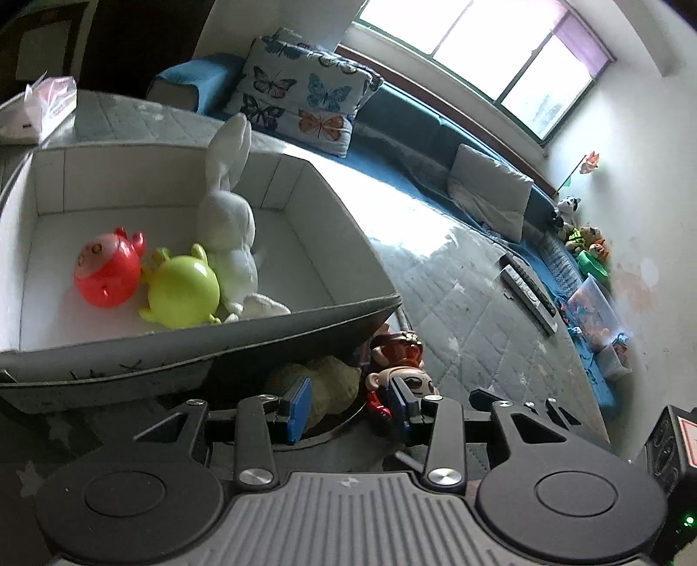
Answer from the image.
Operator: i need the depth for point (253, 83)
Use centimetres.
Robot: 117.6 centimetres
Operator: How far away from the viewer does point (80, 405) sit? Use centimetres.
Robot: 12.5 centimetres
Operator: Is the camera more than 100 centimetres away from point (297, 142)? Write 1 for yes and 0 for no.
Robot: 1
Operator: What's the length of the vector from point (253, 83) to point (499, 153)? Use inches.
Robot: 71.8 inches
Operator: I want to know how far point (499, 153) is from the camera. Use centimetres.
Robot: 208.7 centimetres
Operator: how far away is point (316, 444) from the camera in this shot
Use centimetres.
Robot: 21.0 centimetres
